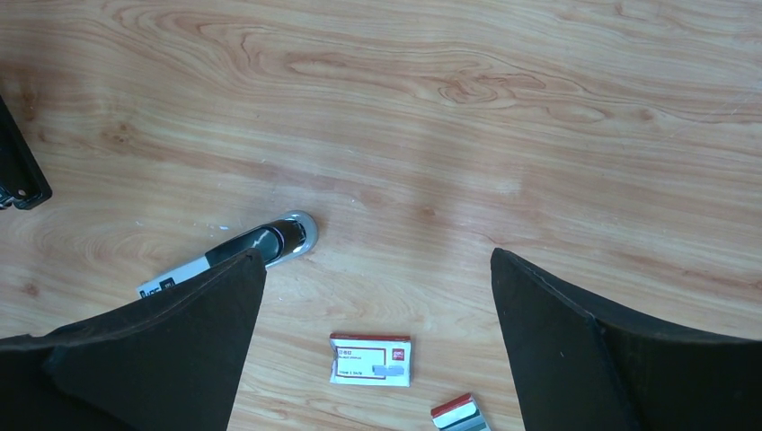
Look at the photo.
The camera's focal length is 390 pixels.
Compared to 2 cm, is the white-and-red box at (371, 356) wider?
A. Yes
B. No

A.

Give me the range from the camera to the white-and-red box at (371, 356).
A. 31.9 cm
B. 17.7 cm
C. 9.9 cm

A.

